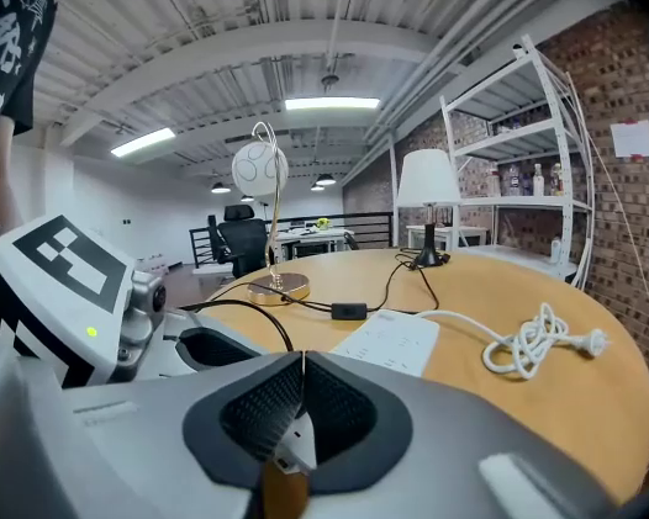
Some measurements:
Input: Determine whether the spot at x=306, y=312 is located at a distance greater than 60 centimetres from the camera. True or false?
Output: False
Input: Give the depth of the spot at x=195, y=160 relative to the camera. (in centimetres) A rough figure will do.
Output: 351
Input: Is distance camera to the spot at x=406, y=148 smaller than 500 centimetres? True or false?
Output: True
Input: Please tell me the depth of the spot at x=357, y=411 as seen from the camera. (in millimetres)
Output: 60
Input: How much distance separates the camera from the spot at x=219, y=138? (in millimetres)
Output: 2518
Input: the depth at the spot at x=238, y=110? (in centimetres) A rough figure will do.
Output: 220
